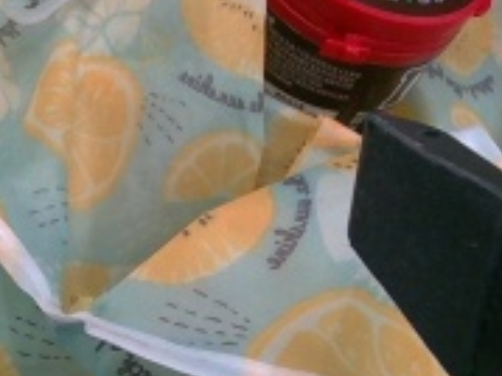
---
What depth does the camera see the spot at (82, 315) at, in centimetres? Approximately 11.4 cm.
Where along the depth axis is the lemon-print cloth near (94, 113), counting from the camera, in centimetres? Estimated at 16.5 cm.
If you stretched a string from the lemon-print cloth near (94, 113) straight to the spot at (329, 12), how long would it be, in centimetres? I'd say 6.8 cm.
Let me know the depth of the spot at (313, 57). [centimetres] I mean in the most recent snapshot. Roughly 17.4 cm.
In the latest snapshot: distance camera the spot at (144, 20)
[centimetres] I'd say 17.4 cm.
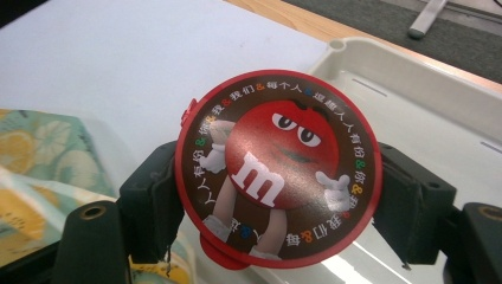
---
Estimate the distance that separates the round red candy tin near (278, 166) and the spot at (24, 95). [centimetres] Roughly 32.4 cm.
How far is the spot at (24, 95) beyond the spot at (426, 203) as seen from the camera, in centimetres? My estimate is 20.8 cm.
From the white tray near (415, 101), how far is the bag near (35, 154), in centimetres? The distance is about 32.9 cm.
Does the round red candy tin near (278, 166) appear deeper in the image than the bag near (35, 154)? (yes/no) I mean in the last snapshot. no
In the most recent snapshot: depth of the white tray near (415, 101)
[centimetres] Estimated at 22.9 cm.
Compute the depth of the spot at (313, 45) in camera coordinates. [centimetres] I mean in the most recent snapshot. Estimated at 27.9 cm.
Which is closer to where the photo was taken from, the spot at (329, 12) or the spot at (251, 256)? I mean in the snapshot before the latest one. Closer: the spot at (251, 256)
